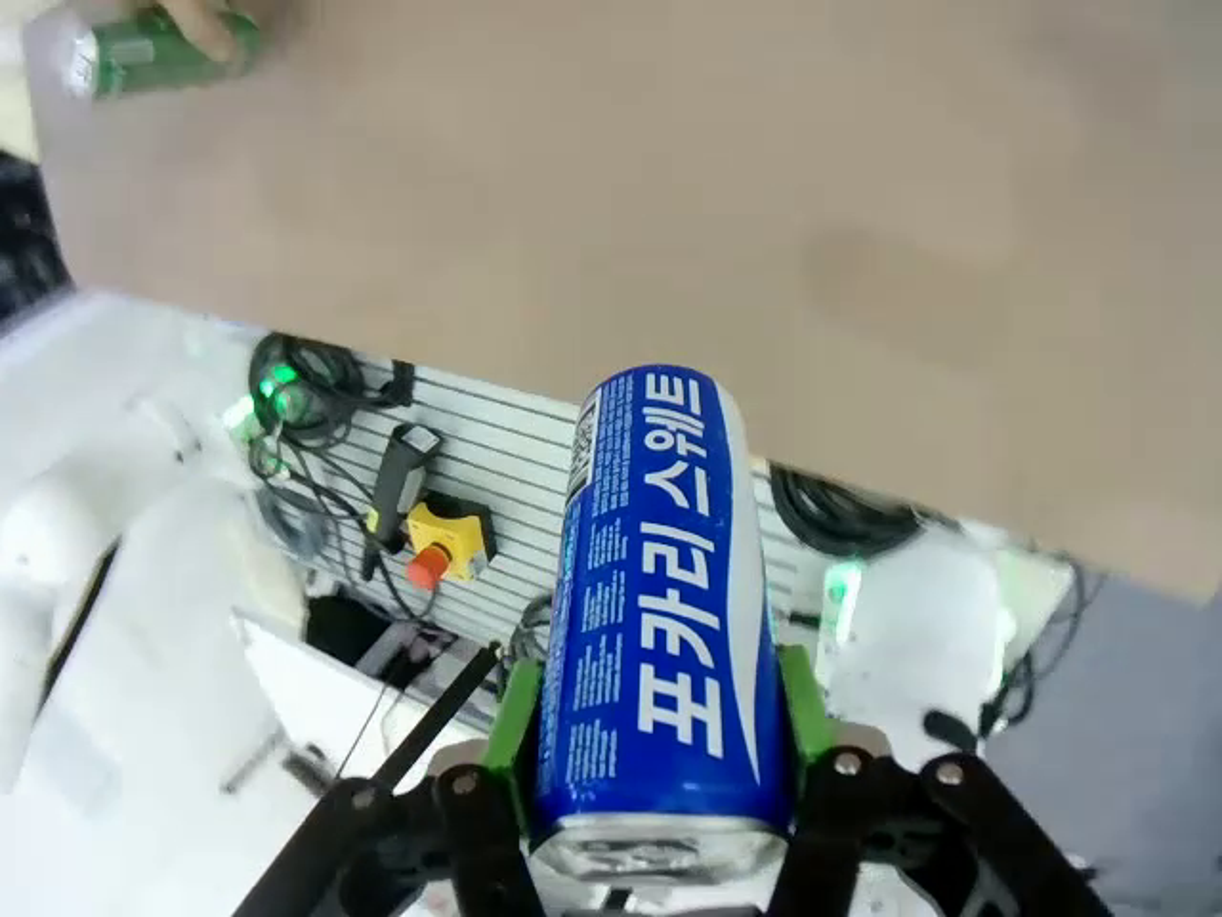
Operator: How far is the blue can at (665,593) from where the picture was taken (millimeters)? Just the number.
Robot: 114
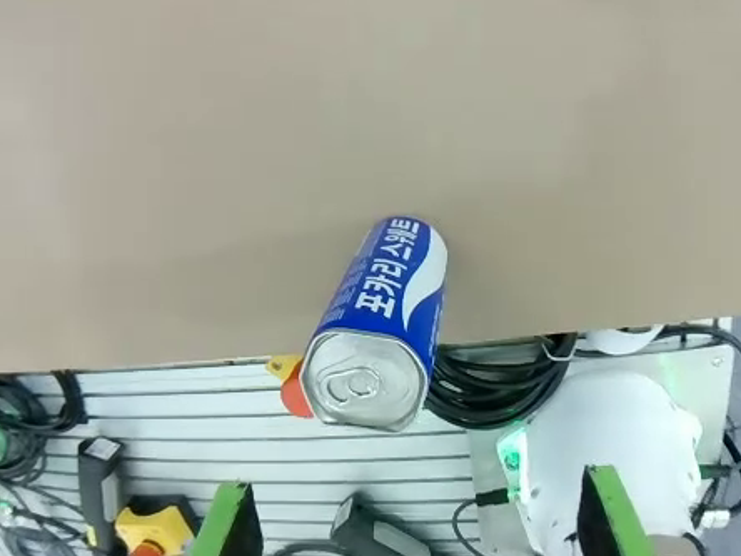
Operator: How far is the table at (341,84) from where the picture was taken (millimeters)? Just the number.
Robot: 292
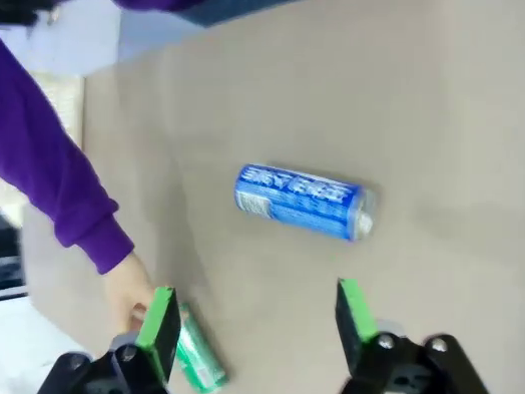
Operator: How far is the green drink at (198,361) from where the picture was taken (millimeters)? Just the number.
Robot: 417
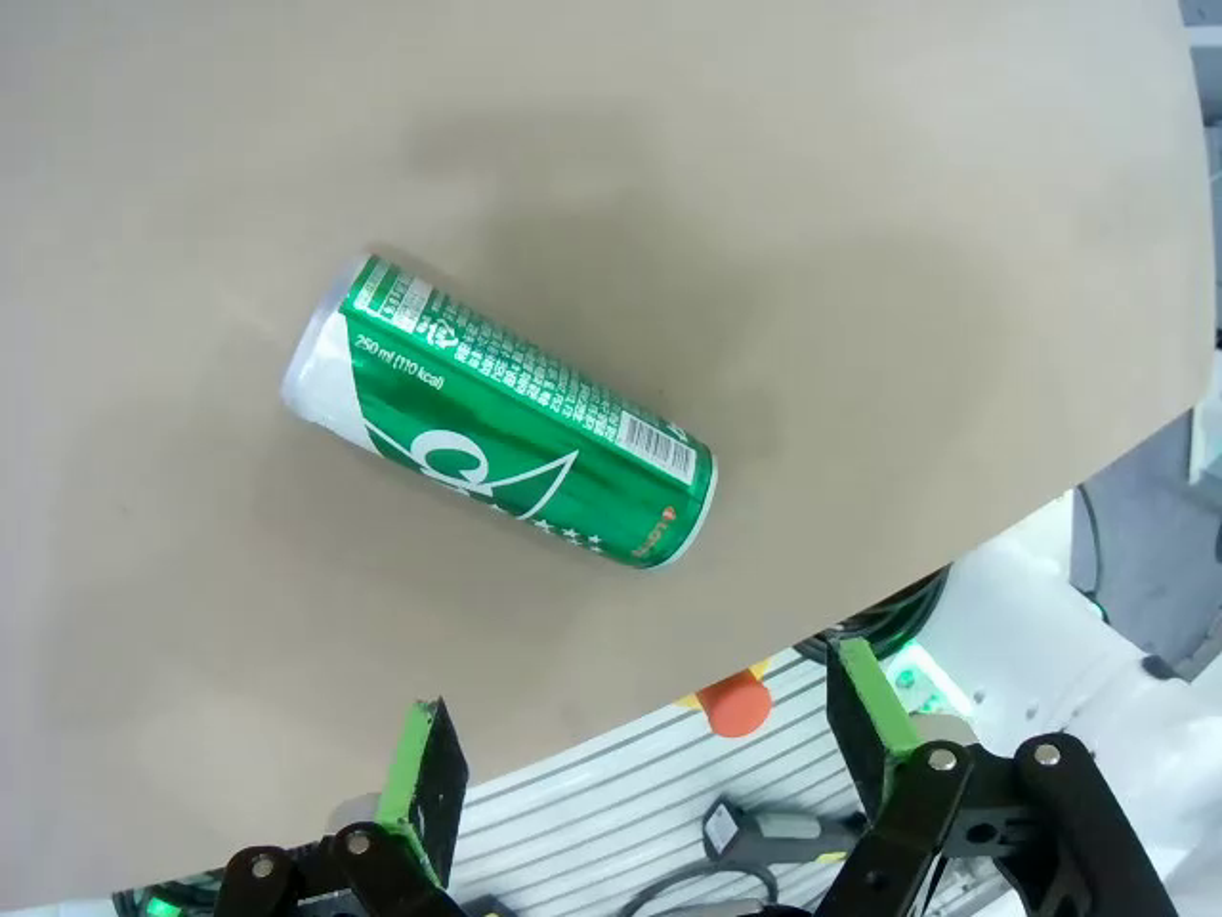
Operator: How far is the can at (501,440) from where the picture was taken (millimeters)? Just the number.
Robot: 179
